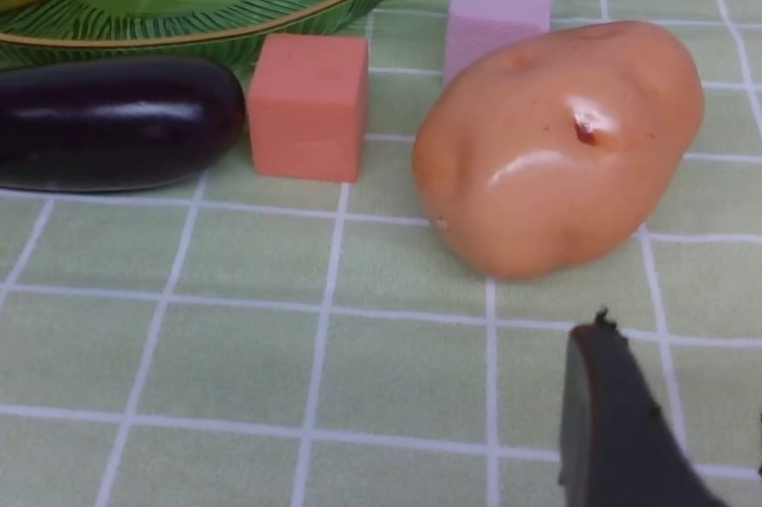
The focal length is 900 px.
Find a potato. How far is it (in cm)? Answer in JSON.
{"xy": [558, 131], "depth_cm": 22.9}
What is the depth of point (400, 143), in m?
0.308
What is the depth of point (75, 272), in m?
0.271
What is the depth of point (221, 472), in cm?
22.5
